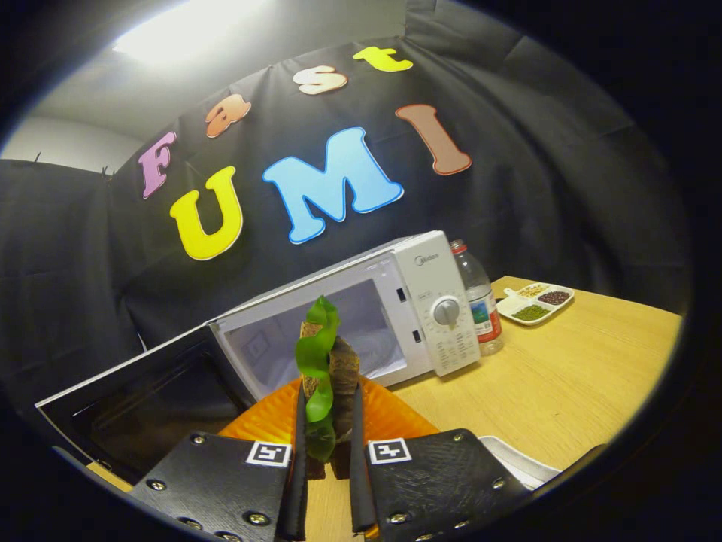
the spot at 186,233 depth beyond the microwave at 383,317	332 mm
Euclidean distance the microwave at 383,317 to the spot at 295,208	464 mm
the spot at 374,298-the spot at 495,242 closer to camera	the spot at 374,298
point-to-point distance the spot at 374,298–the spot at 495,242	514 mm
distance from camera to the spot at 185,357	219 mm
